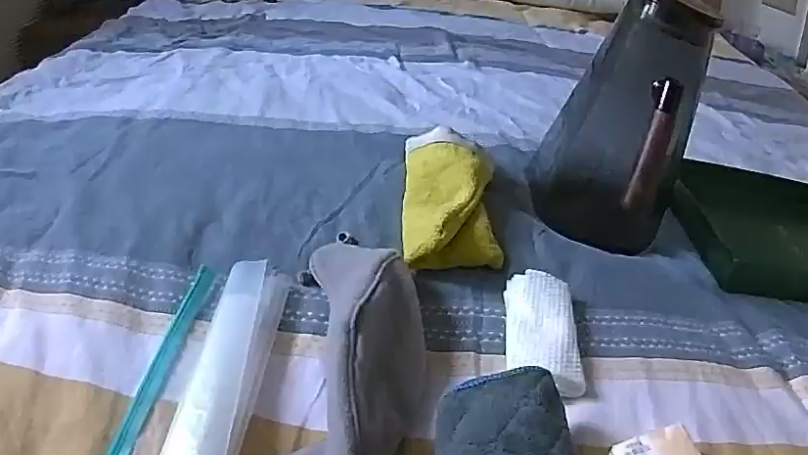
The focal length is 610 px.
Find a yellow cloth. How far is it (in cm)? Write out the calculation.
Position in the image: (449, 209)
Opposite edges: (401, 199), (485, 198)
Span in the image = sqrt((485 - 401)^2 + (199 - 198)^2) = 84 px
True span: about 6.9 cm
Depth = focal length * true span / span in the image = 610 * 6.9 / 84 = 50.1 cm
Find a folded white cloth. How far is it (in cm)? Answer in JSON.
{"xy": [544, 332], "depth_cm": 37.1}
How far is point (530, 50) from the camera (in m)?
1.014
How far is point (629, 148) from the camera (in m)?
0.424
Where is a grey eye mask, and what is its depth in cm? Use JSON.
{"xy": [366, 386], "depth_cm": 31.7}
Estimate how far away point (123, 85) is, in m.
0.779
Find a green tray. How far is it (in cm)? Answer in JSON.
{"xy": [796, 244], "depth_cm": 51.1}
